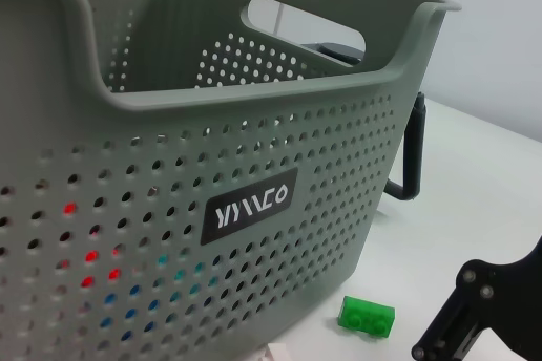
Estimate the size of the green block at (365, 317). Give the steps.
Physical size ~ 3.2 cm
Endpoints: (340, 311), (392, 324)
Size in pixels = sqrt((392 - 340)**2 + (324 - 311)**2) = 54 px
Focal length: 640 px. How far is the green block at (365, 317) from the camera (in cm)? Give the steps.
Distance from the camera = focal length * physical size / size in pixels = 640 * 3.2 / 54 = 37.9 cm
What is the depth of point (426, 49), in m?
0.361
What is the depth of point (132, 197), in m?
0.218
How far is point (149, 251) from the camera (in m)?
0.234
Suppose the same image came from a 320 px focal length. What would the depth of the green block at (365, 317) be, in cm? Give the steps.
Distance from the camera = focal length * physical size / size in pixels = 320 * 3.2 / 54 = 19.0 cm
